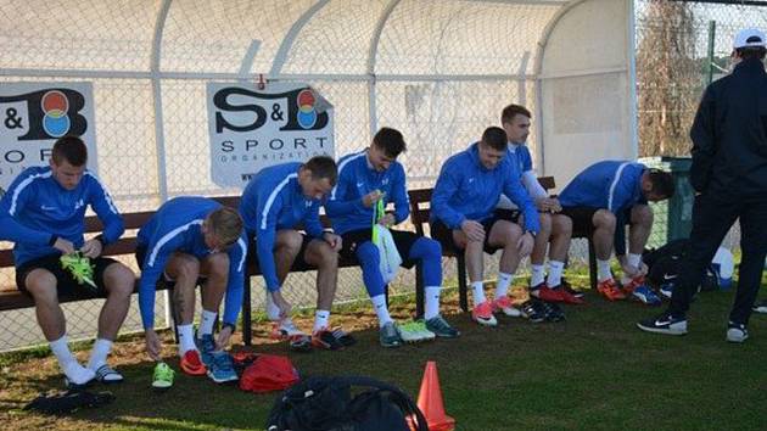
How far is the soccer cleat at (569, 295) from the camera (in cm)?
803.1
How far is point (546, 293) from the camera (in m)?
7.980
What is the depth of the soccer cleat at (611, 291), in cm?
823.4
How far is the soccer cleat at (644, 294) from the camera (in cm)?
797.3
